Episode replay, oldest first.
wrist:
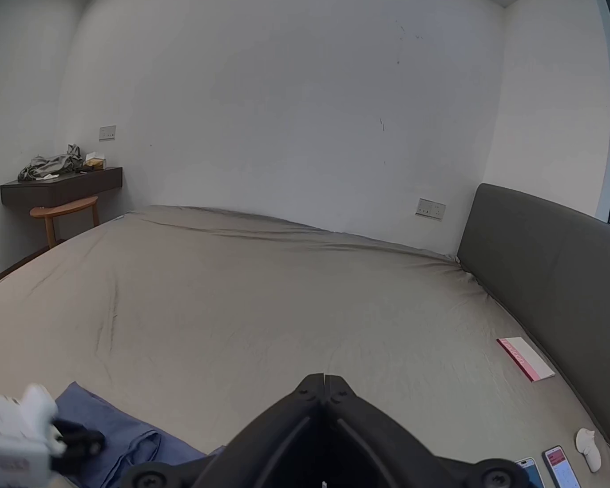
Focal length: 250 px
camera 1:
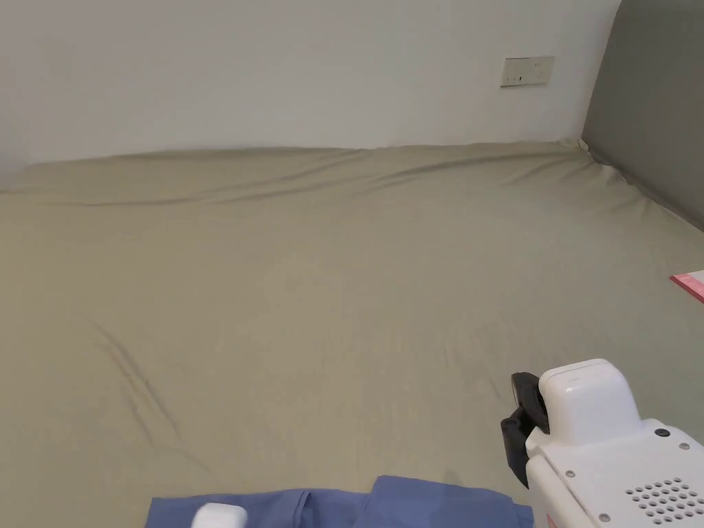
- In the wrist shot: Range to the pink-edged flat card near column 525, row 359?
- 53.4 centimetres
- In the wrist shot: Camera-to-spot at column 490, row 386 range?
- 44.7 centimetres
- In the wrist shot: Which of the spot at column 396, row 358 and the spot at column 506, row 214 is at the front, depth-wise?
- the spot at column 396, row 358
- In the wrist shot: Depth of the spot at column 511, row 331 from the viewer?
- 69.4 centimetres
